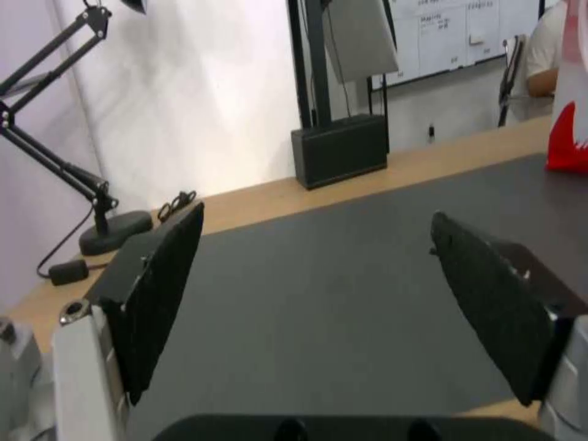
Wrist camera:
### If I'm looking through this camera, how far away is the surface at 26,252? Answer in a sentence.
The surface at 26,252 appears at a camera distance of 745 millimetres.

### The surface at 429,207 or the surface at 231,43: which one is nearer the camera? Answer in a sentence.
Depth-wise, of the surface at 429,207 and the surface at 231,43, the nearer is the surface at 429,207.

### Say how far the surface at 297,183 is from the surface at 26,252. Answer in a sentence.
As the crow flies, the surface at 297,183 to the surface at 26,252 is 703 millimetres.

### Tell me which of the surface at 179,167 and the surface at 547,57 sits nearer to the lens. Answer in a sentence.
From the camera's viewpoint, the closer of the surface at 179,167 and the surface at 547,57 is the surface at 179,167.

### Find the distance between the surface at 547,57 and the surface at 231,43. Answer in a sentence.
A straight line from the surface at 547,57 to the surface at 231,43 would be 1985 millimetres long.

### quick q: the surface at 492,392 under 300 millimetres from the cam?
yes

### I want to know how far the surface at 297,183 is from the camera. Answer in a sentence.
The range from the camera to the surface at 297,183 is 735 millimetres.

